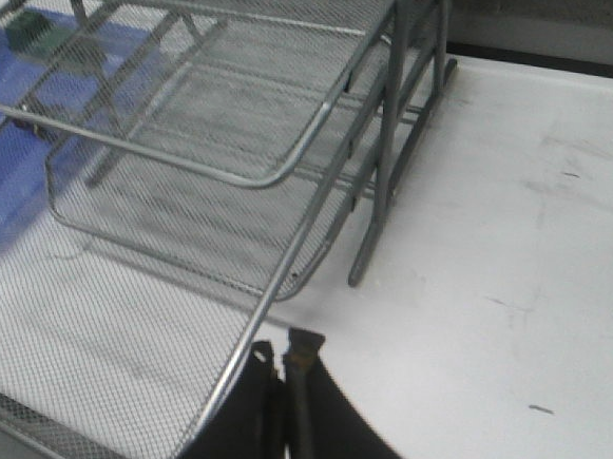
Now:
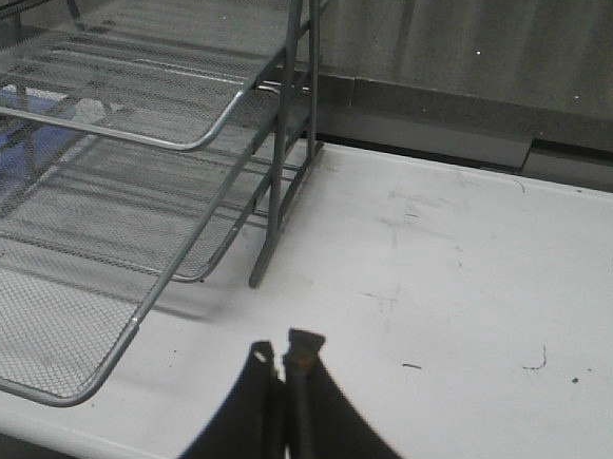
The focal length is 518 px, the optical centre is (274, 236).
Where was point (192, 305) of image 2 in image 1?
[283, 308]
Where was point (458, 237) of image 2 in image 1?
out of view
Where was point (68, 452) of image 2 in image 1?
out of view
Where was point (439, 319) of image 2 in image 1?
[589, 343]
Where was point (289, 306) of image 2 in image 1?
[394, 315]
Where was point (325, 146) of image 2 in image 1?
[460, 62]
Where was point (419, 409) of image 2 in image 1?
out of view
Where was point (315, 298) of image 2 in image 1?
[428, 303]
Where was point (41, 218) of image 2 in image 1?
[130, 190]
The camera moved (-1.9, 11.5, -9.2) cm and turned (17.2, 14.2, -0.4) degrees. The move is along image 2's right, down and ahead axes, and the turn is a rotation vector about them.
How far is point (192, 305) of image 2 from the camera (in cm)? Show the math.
In image 1: (283, 308)
Lens distortion: small
Without the rotation = (283, 308) rotated by (-17.2, -14.2, 0.4) degrees = (145, 484)
Disparity in y = 484 - 305 = 179 px
Pixels from centre = 484 - 236 = 248 px
Depth = (focal length * move down - pixels from centre * move ahead) / disparity = (518 * 11.5 - 248 * (-9.2)) / 179 = (5957 - (-2281.6)) / 179 = 8238.6 / 179 = 46.0 cm
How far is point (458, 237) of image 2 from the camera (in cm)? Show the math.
In image 1: out of view, so can't triangulate
Depth: about 55.8 cm
